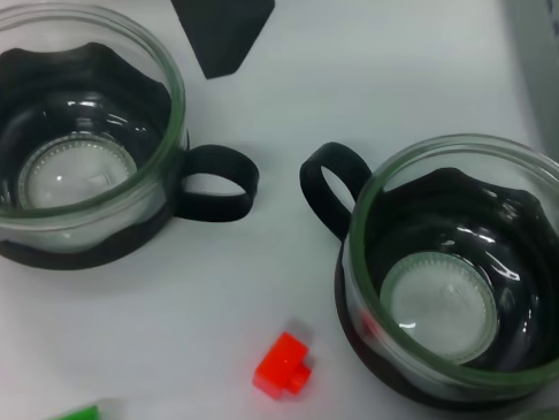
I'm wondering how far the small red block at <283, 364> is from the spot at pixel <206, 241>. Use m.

0.052 m

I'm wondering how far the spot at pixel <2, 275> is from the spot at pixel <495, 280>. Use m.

0.158 m

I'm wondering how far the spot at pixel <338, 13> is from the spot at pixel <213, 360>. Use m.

0.150 m

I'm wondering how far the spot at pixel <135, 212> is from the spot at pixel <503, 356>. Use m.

0.122 m

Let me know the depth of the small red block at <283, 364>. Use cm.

20.6 cm

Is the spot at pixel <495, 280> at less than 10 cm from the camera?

No

